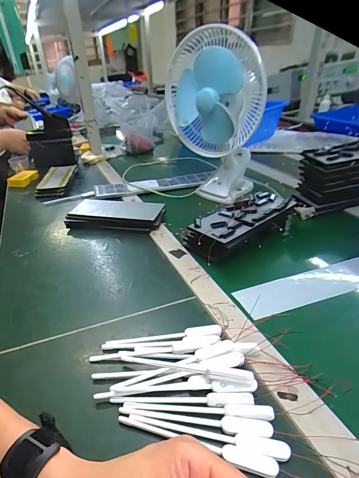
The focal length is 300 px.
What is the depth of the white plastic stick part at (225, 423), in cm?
28.7
